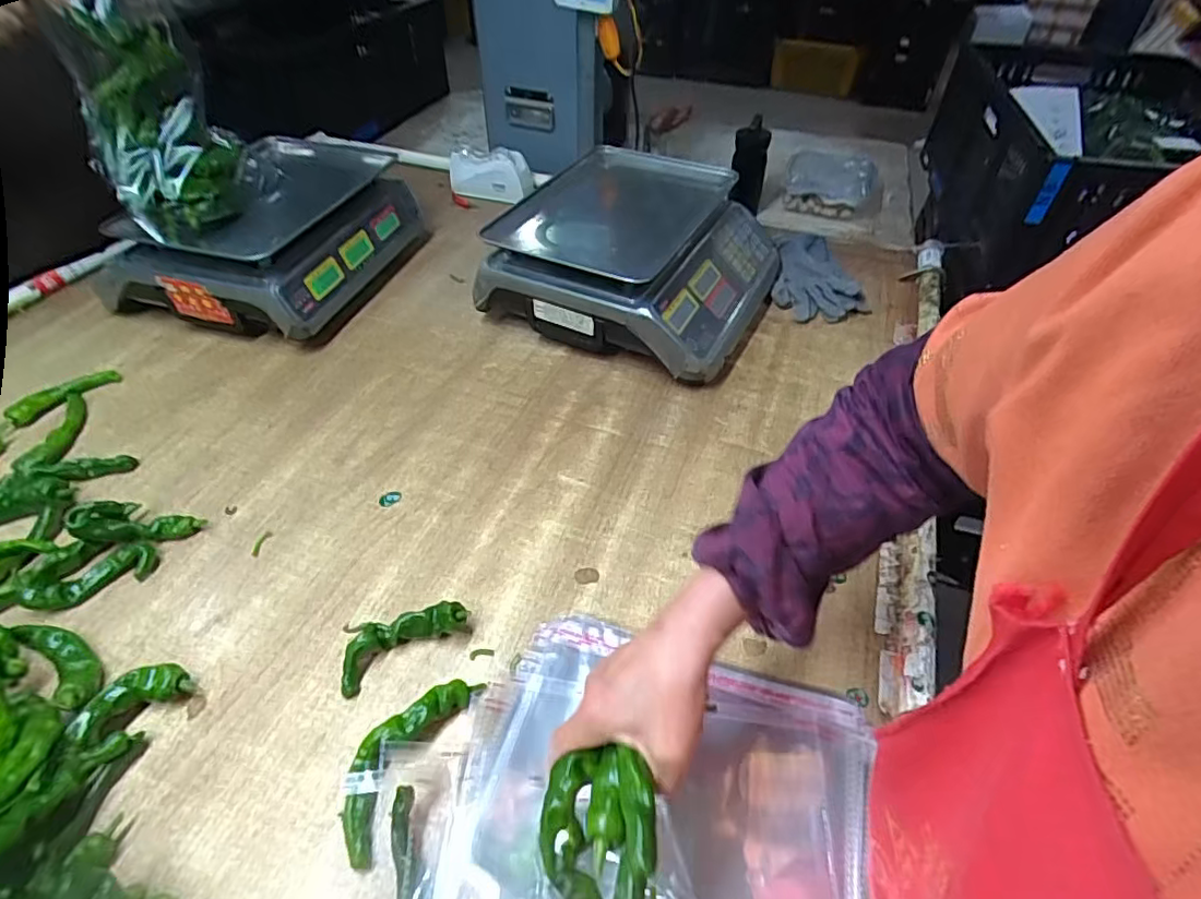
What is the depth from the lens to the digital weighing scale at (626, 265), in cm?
85.4
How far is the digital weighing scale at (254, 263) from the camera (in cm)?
88.8
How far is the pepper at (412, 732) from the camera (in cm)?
44.5
